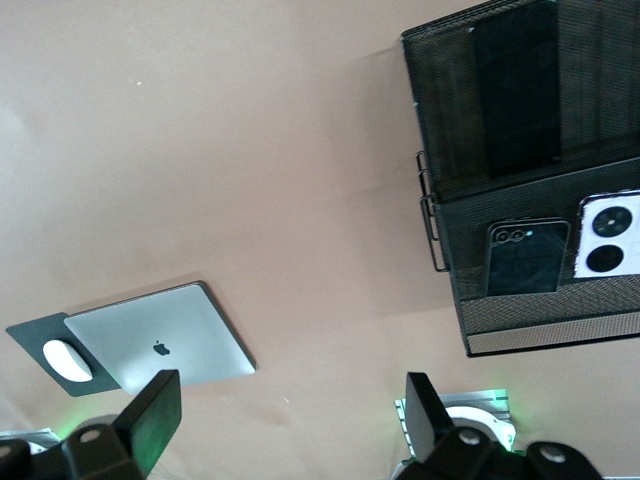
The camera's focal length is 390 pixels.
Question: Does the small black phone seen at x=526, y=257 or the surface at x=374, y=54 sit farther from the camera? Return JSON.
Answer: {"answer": "surface at x=374, y=54"}

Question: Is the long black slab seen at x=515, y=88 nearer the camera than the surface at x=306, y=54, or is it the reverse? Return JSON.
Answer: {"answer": "long black slab seen at x=515, y=88"}

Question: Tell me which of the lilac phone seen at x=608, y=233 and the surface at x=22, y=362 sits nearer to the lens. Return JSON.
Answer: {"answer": "lilac phone seen at x=608, y=233"}

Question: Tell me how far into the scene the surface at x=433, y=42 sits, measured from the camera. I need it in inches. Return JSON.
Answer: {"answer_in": 15.4}

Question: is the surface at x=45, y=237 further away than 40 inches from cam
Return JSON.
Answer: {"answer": false}

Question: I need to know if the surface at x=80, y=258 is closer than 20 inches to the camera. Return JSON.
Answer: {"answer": false}

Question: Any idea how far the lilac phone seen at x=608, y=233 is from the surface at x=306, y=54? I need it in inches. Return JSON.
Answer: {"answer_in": 14.1}

